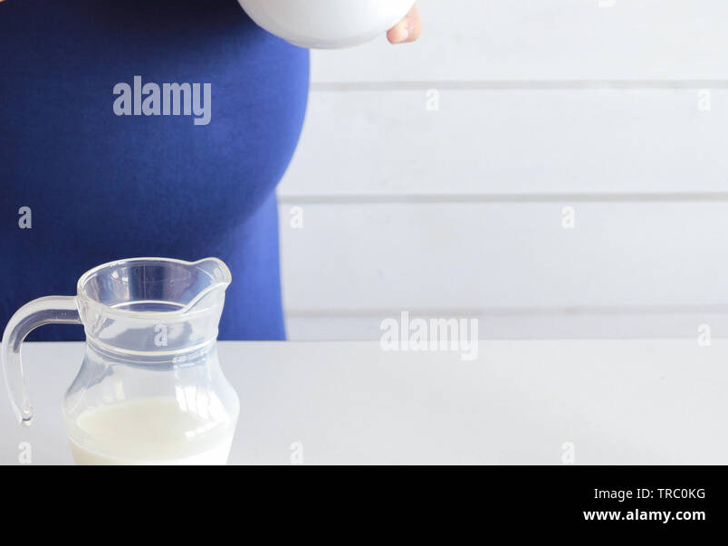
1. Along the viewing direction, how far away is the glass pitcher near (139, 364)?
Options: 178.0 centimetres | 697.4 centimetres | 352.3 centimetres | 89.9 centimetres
89.9 centimetres
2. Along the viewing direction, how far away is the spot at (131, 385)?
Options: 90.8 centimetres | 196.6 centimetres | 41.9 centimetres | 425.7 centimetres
90.8 centimetres
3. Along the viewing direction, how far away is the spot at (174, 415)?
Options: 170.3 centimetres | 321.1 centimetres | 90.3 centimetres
90.3 centimetres
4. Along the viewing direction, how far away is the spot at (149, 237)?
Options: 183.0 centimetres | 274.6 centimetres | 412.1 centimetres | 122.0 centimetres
122.0 centimetres
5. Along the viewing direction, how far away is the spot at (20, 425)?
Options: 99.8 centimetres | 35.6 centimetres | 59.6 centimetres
99.8 centimetres
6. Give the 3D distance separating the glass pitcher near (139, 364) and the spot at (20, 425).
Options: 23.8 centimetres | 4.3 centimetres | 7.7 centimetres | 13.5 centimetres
13.5 centimetres
